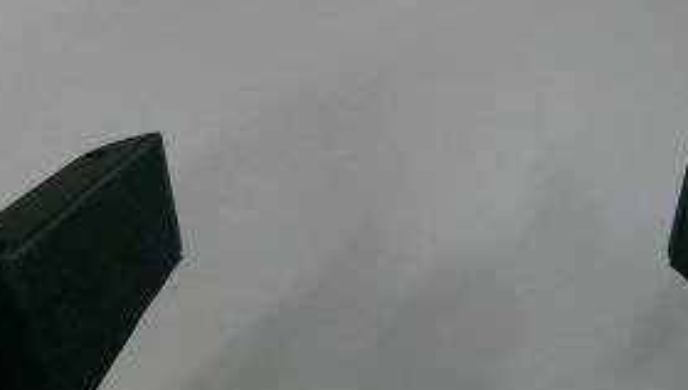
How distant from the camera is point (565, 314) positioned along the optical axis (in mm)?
125

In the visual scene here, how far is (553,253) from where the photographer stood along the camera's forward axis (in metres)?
0.132

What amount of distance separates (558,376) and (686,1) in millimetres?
132

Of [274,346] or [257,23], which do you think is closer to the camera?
[274,346]

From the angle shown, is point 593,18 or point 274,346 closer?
point 274,346

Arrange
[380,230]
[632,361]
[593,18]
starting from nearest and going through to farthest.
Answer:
1. [632,361]
2. [380,230]
3. [593,18]

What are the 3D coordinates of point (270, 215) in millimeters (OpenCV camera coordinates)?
(-19, 5, 146)

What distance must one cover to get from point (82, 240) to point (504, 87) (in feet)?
0.404

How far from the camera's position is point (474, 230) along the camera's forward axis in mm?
137

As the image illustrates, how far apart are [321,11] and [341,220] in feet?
0.256

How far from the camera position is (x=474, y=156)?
14.7 cm

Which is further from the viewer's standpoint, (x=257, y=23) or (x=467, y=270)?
(x=257, y=23)

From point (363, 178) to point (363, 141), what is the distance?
0.012 m

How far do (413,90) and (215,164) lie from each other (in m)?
0.062

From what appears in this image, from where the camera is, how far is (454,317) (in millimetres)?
128

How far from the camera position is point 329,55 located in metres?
0.169

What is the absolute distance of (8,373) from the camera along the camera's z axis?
0.220 feet

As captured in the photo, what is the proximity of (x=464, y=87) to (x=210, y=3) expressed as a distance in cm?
9.3

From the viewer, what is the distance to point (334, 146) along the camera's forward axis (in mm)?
153

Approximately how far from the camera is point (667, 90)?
0.150m

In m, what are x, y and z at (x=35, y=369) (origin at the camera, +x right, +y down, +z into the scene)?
(-0.036, 0.020, 0.067)

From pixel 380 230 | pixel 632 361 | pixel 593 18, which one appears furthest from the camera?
pixel 593 18

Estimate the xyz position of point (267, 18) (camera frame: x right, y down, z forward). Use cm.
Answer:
(-2.5, -5.9, 18.0)
